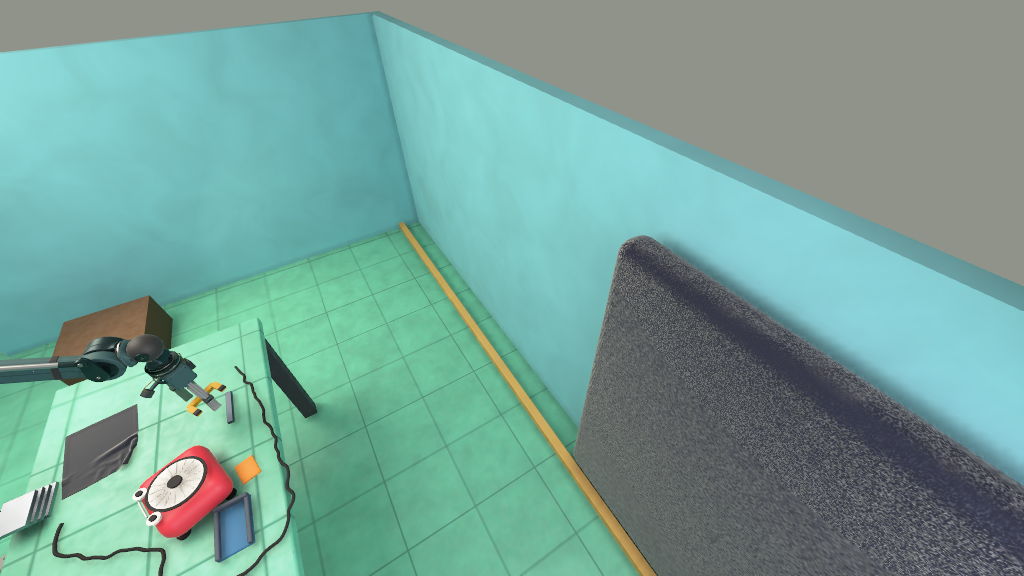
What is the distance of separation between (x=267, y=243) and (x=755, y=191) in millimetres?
3450

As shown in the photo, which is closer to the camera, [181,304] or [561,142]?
[561,142]

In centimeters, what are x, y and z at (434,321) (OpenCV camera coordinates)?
(-57.9, 25.0, 280.6)

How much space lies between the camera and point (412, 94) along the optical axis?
2.48 meters

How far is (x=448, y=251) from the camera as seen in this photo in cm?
321.2

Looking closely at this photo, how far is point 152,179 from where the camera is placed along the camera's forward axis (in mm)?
2494

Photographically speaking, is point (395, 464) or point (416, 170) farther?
point (416, 170)

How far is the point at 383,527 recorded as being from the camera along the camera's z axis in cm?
184.9

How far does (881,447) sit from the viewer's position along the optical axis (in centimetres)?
63.7

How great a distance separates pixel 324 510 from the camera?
6.260 ft

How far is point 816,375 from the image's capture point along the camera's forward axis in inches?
27.97

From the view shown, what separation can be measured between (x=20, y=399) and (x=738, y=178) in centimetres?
408.3

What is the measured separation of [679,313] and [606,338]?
1.185 ft

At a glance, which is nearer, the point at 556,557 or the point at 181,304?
the point at 556,557

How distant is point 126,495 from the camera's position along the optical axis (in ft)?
4.10

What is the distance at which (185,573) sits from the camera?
3.590ft

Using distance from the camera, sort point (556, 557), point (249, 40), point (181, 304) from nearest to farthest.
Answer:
point (556, 557), point (249, 40), point (181, 304)

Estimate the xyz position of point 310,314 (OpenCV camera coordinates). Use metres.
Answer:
(-1.546, 0.203, 2.883)

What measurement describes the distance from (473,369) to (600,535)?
1.17m

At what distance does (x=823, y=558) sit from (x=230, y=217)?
12.034 ft

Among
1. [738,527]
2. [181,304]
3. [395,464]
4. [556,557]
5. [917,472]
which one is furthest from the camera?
[181,304]

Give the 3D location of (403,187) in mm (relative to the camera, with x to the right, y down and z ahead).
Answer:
(-1000, -926, 3463)

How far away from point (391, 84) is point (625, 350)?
8.772 feet
